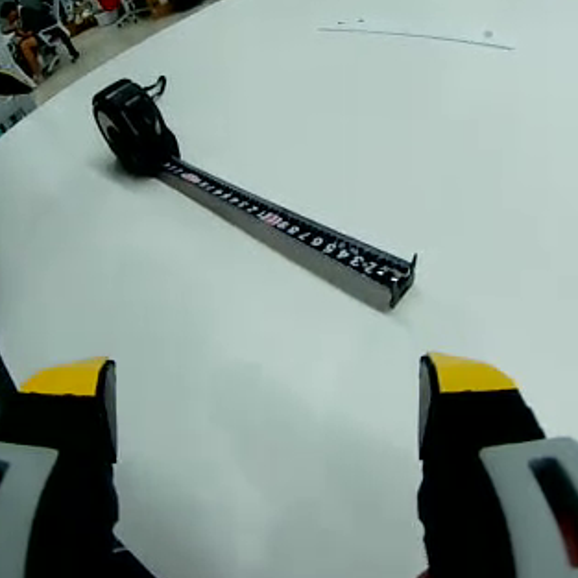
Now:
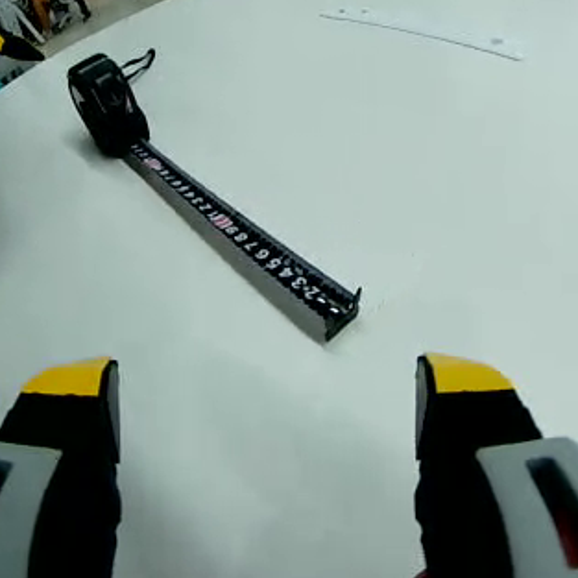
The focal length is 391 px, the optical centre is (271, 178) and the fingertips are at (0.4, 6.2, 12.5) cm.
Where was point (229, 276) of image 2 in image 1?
[281, 268]
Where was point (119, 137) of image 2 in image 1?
[150, 157]
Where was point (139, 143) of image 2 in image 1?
[171, 160]
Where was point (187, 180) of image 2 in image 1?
[228, 187]
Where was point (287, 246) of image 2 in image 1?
[338, 231]
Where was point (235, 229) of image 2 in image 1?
[286, 224]
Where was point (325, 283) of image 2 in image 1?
[382, 257]
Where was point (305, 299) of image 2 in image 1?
[366, 273]
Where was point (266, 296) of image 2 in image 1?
[323, 278]
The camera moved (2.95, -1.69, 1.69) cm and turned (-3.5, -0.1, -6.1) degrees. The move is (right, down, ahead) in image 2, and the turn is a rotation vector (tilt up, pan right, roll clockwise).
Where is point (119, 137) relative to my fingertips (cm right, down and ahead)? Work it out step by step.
In image 1: (150, 157)
Lens distortion: too large to triangulate
Estimated depth ~ 33.2 cm
Right of the camera ~ -13.7 cm
Down from the camera ~ -3.7 cm
From the fingertips = (right, down, depth) - fingertips = (-13.7, -3.7, 33.2) - (0.4, 6.2, 12.5) = (-14.1, -9.9, 20.7) cm
Between the fingers? no
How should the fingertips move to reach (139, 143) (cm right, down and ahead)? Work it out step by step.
In image 1: (171, 160)
Lens distortion: too large to triangulate
Estimated depth ~ 33.5 cm
Right of the camera ~ -11.8 cm
Down from the camera ~ -3.2 cm
From the fingertips = (right, down, depth) - fingertips = (-11.8, -3.2, 33.5) - (0.4, 6.2, 12.5) = (-12.2, -9.4, 21.0) cm
Between the fingers? no
